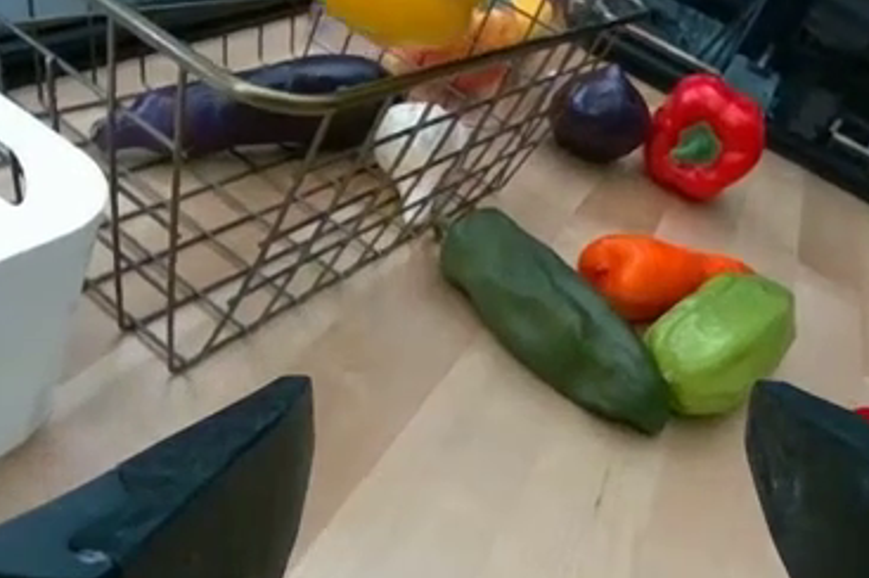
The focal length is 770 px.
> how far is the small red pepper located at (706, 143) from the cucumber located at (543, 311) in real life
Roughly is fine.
about 24 centimetres
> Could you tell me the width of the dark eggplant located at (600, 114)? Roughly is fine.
about 6 centimetres
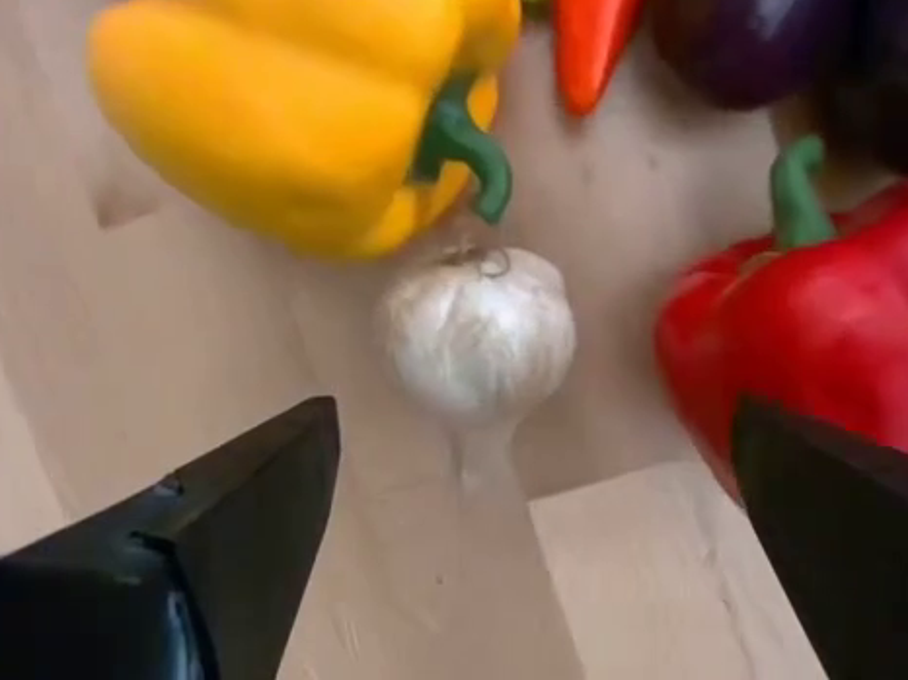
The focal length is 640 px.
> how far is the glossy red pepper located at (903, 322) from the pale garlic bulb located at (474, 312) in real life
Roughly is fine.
about 8 centimetres
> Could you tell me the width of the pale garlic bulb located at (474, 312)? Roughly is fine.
about 4 centimetres
